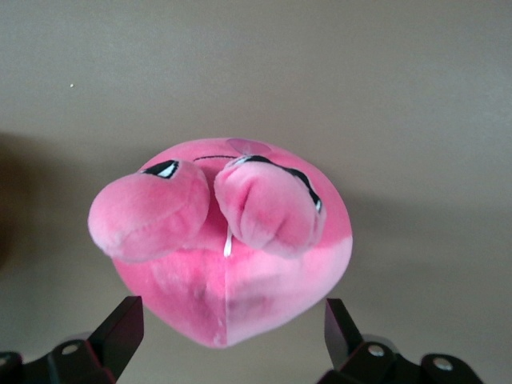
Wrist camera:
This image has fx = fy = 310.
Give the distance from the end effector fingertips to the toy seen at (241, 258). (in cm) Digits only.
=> 2.5
